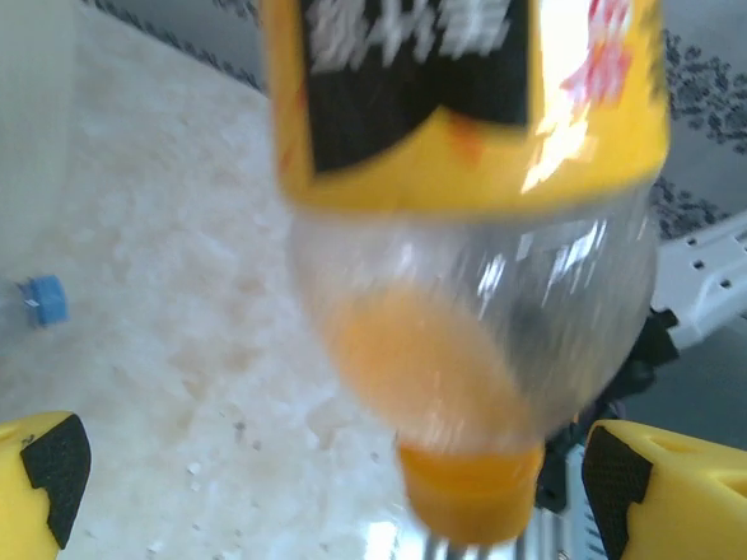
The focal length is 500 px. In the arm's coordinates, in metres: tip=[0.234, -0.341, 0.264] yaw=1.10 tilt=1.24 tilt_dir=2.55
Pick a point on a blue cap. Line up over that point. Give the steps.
Blue cap: at (45, 301)
Where the gripper would land: (335, 441)
Offset right in the image: about -0.117 m
Offset up in the image: about 0.153 m
Image right, in the arm's axes = (cos(yaw), sin(yaw)) = (cos(1.10), sin(1.10)) = (0.454, 0.891)
Image up, in the arm's axes = (-sin(yaw), cos(yaw)) = (-0.891, 0.454)
Move = offset right * image right + offset up * image up = -0.117 * (0.454, 0.891) + 0.153 * (-0.891, 0.454) = (-0.189, -0.035) m
Goal = tip + move = (0.234, -0.341) + (-0.189, -0.035) = (0.045, -0.376) m
Length of the move = sqrt((-0.189)^2 + (-0.035)^2) = 0.192 m
Lined up before moving (within 0.02 m)? 0.192 >= 0.02, so no
